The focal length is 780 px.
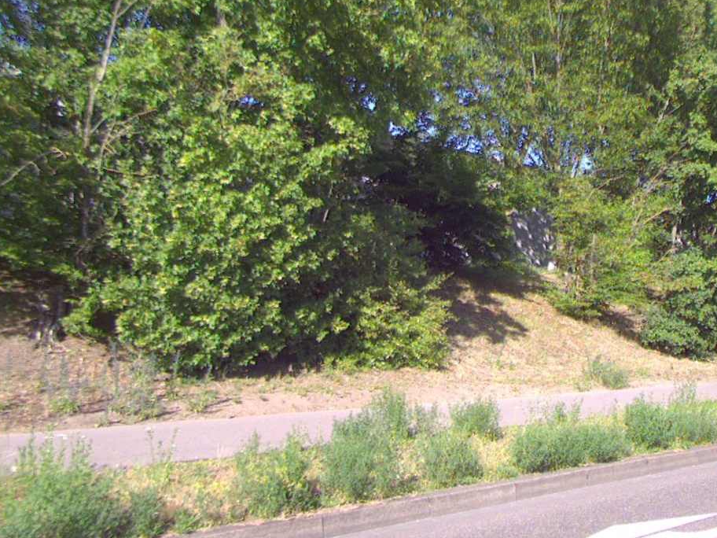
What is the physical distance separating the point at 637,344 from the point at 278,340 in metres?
9.78

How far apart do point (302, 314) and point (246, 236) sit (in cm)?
166

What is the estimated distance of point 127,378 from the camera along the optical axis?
10.0 m

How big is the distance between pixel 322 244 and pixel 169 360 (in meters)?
2.64

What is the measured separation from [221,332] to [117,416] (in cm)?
190

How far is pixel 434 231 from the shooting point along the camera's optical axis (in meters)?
18.1

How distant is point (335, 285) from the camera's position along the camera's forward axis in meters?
12.7

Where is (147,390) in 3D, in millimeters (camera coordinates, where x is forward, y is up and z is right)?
(9725, -1435, -2547)

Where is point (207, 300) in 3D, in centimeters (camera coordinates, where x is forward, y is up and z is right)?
(1039, -41, -194)

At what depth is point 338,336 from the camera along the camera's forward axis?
12926 mm

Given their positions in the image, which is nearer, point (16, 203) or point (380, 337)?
point (16, 203)

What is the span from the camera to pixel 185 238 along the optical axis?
32.7 feet

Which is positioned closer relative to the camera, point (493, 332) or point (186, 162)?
point (186, 162)

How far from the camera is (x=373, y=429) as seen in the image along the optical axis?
7.11m

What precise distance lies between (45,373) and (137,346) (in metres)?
1.44

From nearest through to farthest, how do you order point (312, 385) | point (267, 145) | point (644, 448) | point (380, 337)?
point (644, 448) < point (267, 145) < point (312, 385) < point (380, 337)

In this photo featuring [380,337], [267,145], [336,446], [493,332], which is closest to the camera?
[336,446]

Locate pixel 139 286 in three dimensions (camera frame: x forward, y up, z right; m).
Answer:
(10.16, -0.23, -2.73)

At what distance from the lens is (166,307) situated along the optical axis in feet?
36.2

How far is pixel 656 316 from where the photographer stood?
17355 mm

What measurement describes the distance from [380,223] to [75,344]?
5248 mm

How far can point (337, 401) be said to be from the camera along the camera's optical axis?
10.8 metres

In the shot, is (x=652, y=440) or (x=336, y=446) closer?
(x=336, y=446)
